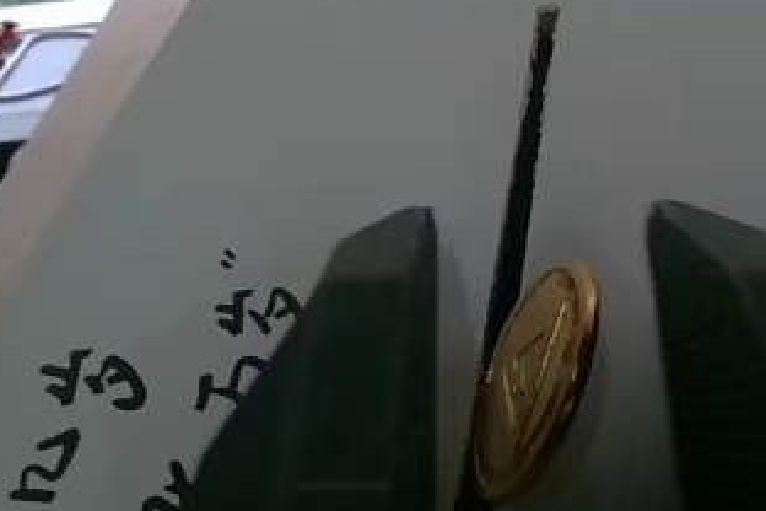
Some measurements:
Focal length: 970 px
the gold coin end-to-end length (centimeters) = 2.3
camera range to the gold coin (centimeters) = 8.5
